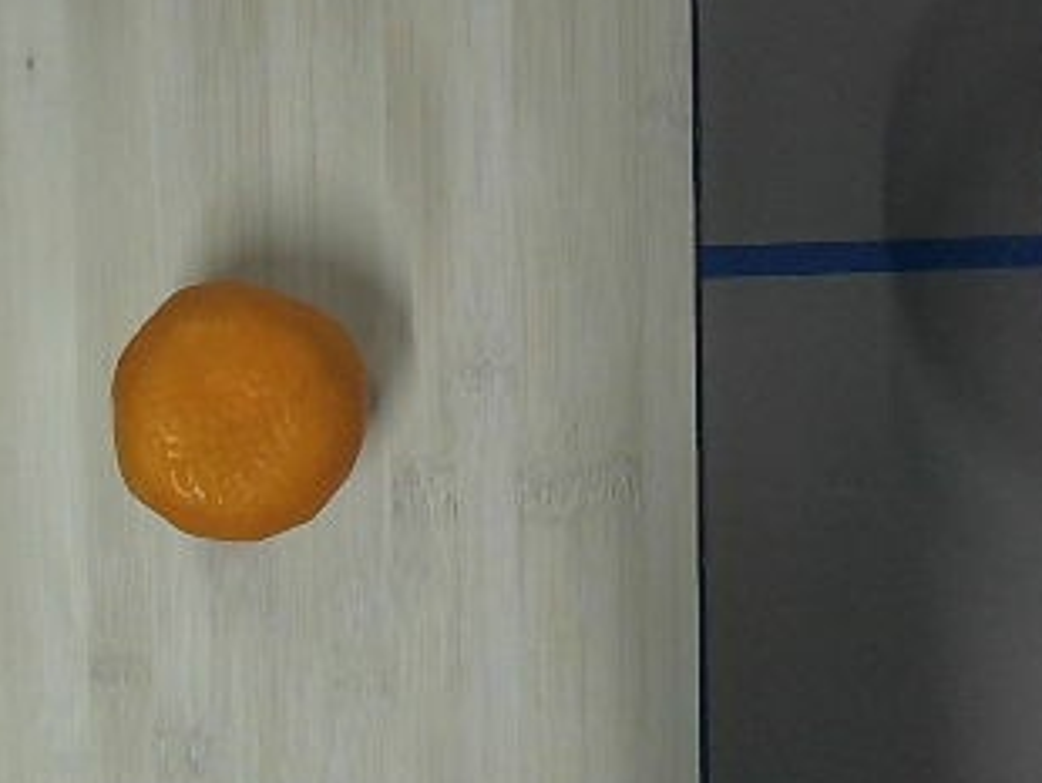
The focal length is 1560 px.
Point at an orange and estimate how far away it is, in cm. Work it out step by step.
Position in the image: (240, 415)
Edges: (177, 529), (293, 298)
Size in pixels = sqrt((293 - 177)^2 + (529 - 298)^2) = 258 px
Actual size ≈ 7.0 cm
Distance from the camera = focal length * actual size / size in pixels = 1560 * 7.0 / 258 = 42.3 cm
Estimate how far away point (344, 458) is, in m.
0.42
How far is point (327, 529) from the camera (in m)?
0.48
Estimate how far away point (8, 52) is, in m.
0.47
